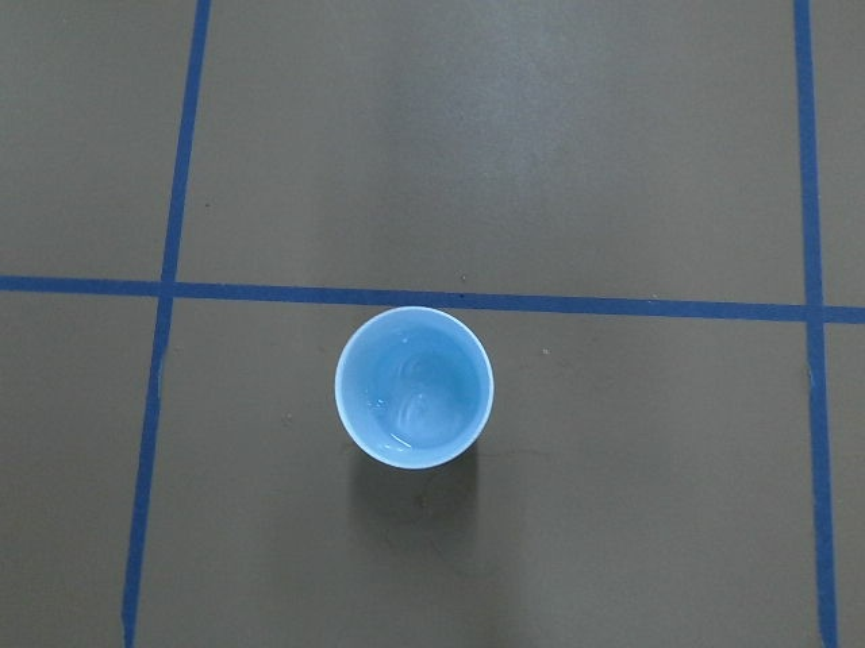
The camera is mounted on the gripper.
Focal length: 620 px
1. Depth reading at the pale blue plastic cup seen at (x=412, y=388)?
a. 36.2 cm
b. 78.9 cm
a.
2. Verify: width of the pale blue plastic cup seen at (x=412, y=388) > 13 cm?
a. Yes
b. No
b.
